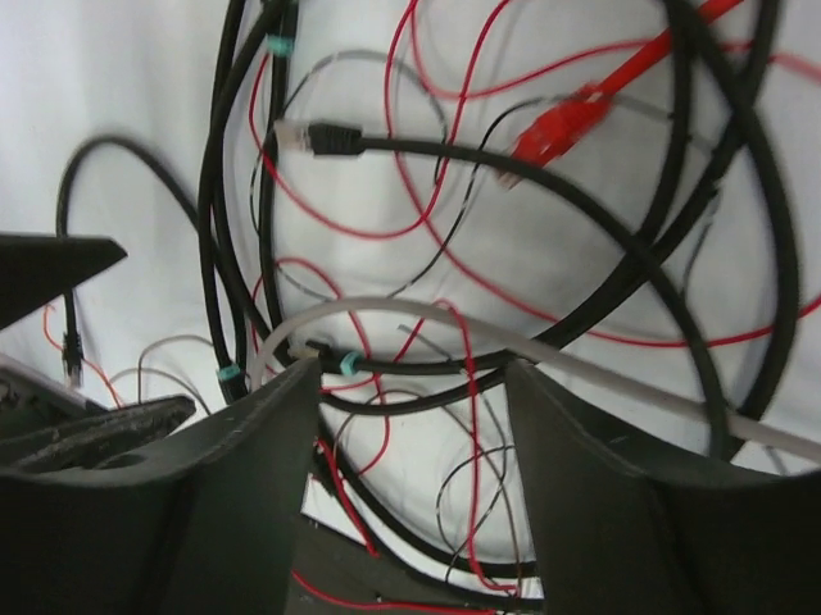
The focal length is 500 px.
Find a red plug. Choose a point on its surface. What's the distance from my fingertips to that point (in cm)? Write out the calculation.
Where the fingertips would meet: at (412, 367), depth ≈ 14.9 cm
Red plug: at (557, 131), depth ≈ 16.5 cm
Forward = object depth − fingertip depth = 16.5 − 14.9 = 1.6 cm
Right of the fingertips ≈ 4.8 cm
Down from the fingertips ≈ -7.6 cm
Total distance = √(forward² + right² + down²) = √(1.6² + 4.8² + (-7.6)²) = 9.1 cm
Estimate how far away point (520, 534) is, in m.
0.23
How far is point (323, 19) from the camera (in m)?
0.21
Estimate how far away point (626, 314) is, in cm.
18.1
